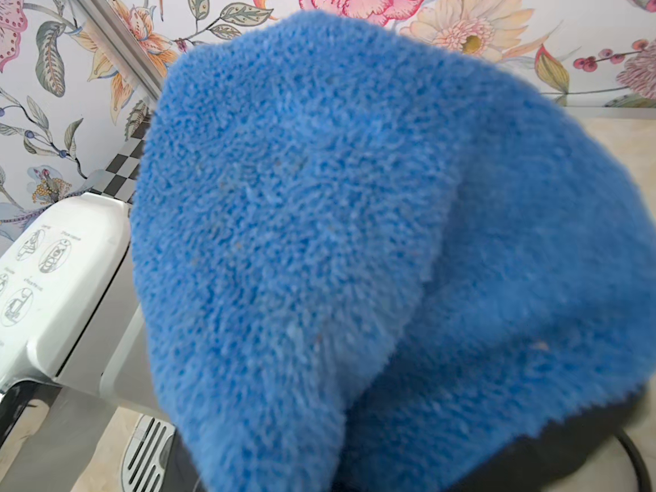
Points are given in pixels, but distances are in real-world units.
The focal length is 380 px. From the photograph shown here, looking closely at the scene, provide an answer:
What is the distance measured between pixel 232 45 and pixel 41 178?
0.660 m

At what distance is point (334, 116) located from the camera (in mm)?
66

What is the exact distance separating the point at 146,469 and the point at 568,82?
569mm

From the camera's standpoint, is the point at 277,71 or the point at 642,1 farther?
the point at 642,1

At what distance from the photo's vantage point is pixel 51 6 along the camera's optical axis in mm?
515

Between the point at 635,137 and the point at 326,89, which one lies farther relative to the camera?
the point at 635,137

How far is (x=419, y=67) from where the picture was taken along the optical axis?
0.067 metres

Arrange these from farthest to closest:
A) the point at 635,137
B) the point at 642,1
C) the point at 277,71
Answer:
the point at 635,137, the point at 642,1, the point at 277,71

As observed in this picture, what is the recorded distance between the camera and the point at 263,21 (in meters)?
0.491

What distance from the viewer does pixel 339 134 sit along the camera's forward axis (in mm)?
66

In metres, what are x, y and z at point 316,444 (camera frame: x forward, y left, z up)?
(0.060, 0.002, -0.028)

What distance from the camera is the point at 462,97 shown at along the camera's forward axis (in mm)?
67

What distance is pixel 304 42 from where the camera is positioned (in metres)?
0.068

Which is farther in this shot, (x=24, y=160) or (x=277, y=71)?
(x=24, y=160)

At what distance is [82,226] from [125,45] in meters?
0.548

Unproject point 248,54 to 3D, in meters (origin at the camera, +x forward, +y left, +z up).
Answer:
(0.069, 0.015, 0.034)

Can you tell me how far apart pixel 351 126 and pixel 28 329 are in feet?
0.689

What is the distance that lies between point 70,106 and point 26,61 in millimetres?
84

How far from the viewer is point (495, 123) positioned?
0.067 metres

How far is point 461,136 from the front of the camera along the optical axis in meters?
0.066

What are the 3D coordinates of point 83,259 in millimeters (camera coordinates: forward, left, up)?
(201, 141, -7)

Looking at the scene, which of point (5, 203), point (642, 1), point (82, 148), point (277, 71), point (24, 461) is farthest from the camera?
point (82, 148)

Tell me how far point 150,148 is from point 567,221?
77 mm
